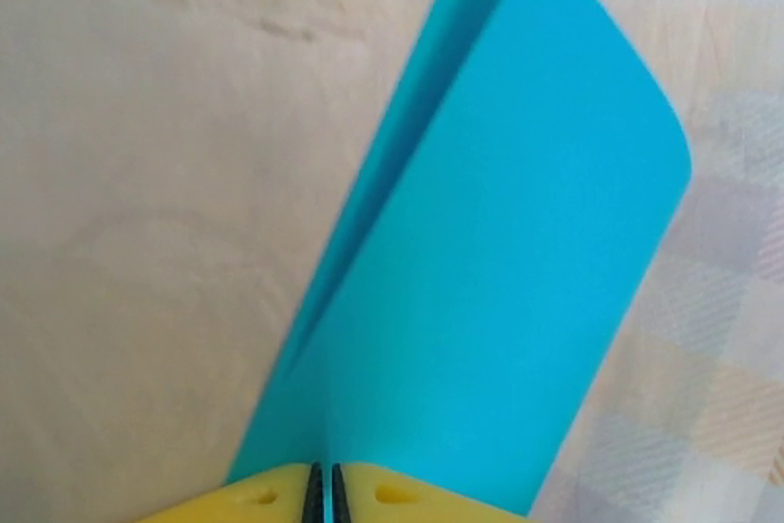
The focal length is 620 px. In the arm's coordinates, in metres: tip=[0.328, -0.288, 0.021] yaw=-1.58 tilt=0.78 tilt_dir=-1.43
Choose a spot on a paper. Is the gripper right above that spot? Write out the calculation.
Paper: pixel (487, 259)
Going straight down, the gripper lands at: (312, 485)
Error right in the image ≈ 0.039 m
Error up in the image ≈ 0.028 m
Image right, in the arm's axes = (cos(yaw), sin(yaw)) = (cos(-1.58), sin(-1.58)) = (-0.009, -1.000)
Image up, in the arm's axes = (-sin(yaw), cos(yaw)) = (1.000, -0.009)
Move = error right * image right + error up * image up = 0.039 * (-0.009, -1.000) + 0.028 * (1.000, -0.009) = (0.028, -0.039) m
New position = tip + move = (0.328, -0.288) + (0.028, -0.039) = (0.356, -0.327) m
Length of the move = sqrt(0.028^2 + (-0.039)^2) = 0.048 m
Lined up (within 0.02 m)? 0.048 >= 0.02, so no
